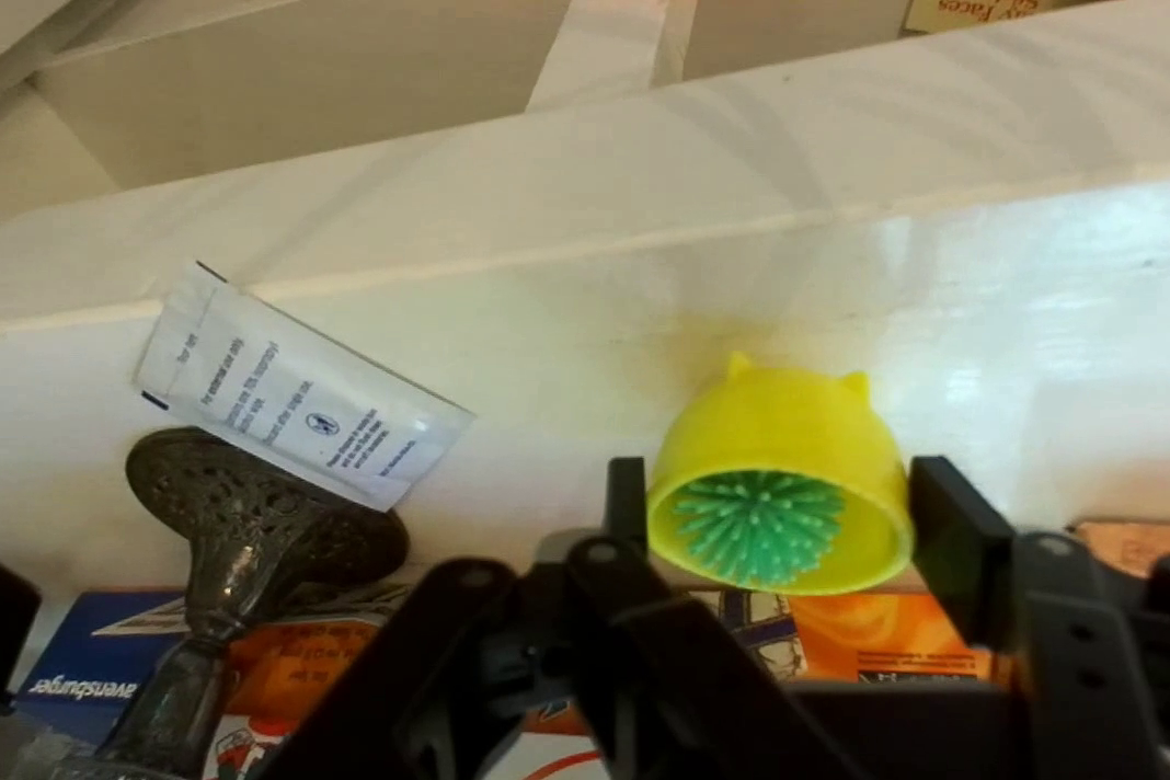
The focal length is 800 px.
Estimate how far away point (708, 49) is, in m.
0.52
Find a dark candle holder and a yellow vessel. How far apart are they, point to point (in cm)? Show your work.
Dark candle holder: at (209, 614), depth ~ 23.8 cm
Yellow vessel: at (783, 422), depth ~ 14.9 cm
Difference in the image plane ~ 16.5 cm
Depth difference = 23.8 - 14.9 = 8.9 cm
Distance = sqrt(difference in the image plane**2 + depth difference**2) = sqrt(16.5**2 + 8.9**2) = 18.7 cm
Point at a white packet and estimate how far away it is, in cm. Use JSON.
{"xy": [301, 382], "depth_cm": 20.9}
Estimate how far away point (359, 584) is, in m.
0.28
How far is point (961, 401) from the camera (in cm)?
18.3
